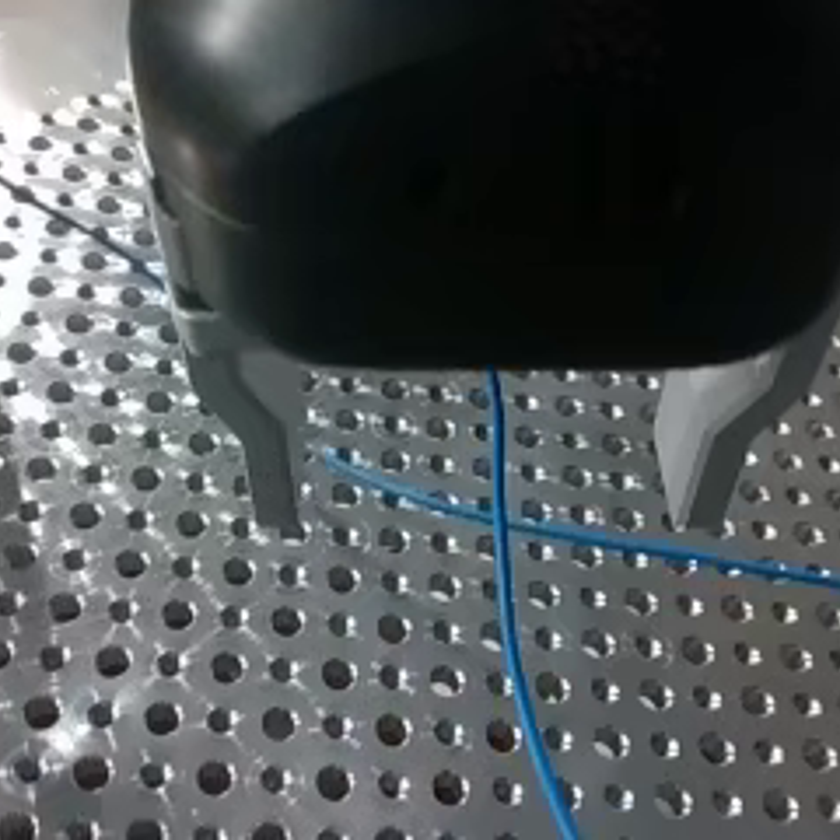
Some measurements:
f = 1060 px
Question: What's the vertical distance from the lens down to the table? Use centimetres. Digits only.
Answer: 25.2

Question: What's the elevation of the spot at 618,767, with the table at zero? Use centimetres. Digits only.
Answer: 0.0

